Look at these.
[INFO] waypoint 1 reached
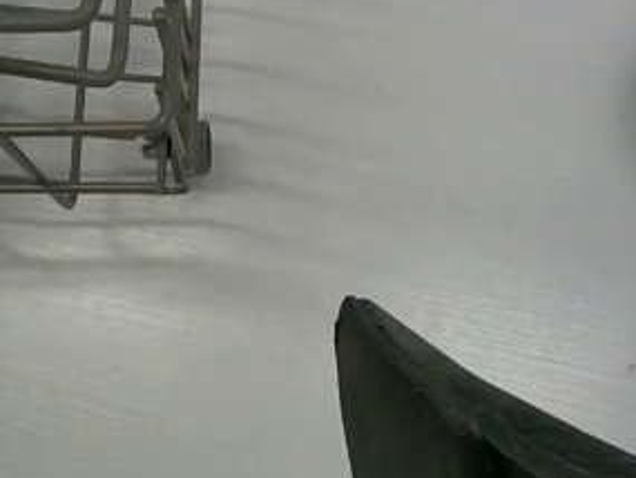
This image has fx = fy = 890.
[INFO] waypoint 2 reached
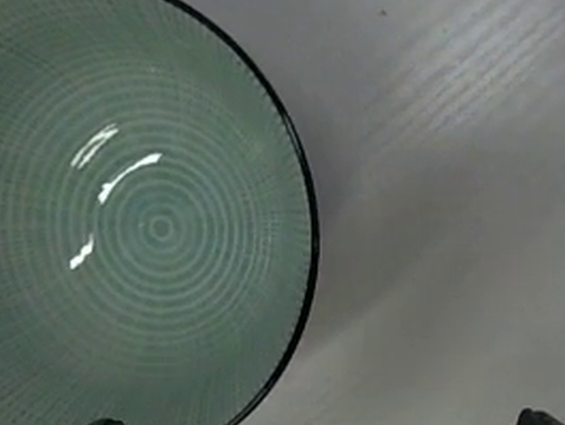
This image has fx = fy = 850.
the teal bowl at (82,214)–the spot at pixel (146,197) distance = 1.8 centimetres
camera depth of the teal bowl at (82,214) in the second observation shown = 24.0 centimetres
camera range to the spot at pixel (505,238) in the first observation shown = 44.1 centimetres
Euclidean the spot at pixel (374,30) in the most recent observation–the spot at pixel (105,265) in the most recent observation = 9.9 centimetres
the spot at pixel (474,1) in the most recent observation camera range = 23.2 centimetres
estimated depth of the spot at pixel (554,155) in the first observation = 45.0 centimetres
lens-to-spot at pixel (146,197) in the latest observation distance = 23.9 centimetres
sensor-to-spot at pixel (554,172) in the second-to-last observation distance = 44.8 centimetres
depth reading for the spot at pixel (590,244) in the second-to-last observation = 44.3 centimetres
